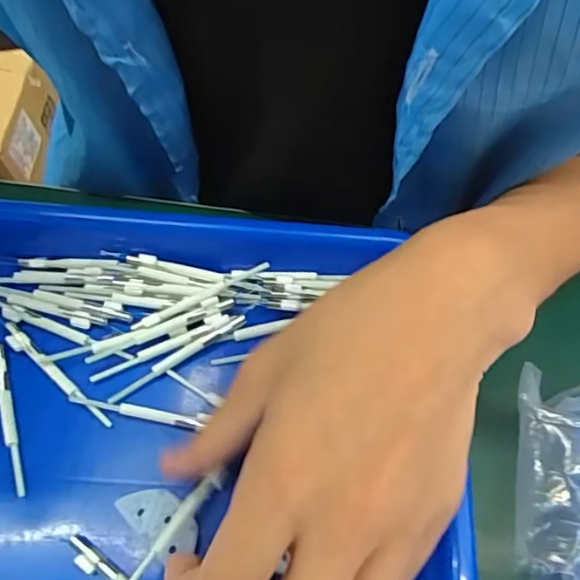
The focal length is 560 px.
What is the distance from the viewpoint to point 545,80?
0.644 ft

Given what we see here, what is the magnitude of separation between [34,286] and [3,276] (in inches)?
0.68

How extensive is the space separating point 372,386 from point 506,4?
11.6 cm

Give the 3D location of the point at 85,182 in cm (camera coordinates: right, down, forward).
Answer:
(-10.4, -5.4, 30.4)

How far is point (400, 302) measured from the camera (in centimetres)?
18.3

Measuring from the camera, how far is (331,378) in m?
0.177

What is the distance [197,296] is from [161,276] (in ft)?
0.074

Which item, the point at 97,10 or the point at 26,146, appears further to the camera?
the point at 26,146

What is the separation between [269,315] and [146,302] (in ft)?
0.193

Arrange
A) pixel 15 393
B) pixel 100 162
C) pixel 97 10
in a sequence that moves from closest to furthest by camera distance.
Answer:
pixel 97 10
pixel 15 393
pixel 100 162

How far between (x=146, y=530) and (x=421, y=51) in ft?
0.663

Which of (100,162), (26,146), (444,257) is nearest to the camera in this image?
(444,257)

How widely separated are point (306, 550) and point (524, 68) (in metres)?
0.175

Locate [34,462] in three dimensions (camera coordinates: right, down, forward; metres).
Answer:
(-0.106, 0.073, 0.239)

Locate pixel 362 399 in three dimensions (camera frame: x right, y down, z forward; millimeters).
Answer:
(23, 35, 173)

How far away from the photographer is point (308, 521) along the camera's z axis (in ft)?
0.542

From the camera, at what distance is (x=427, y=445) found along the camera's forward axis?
17.8cm

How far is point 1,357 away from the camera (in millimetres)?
260

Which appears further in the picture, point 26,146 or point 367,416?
point 26,146

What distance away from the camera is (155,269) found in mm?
276

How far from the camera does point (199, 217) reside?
0.981 ft

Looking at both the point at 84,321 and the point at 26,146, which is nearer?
the point at 84,321

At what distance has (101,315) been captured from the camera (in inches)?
10.67
